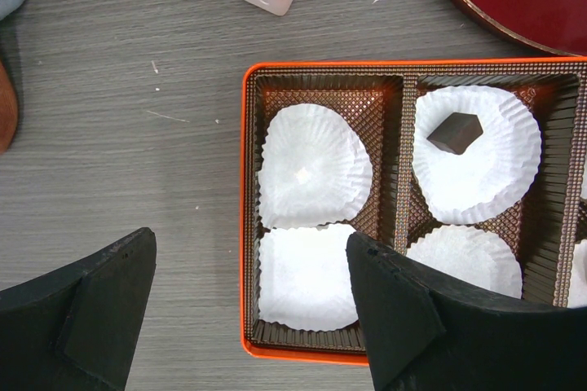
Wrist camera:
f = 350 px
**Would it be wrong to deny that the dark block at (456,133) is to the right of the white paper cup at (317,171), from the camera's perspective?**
Yes

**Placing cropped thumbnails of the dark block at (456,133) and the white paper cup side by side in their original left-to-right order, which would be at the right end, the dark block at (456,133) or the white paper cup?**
The dark block

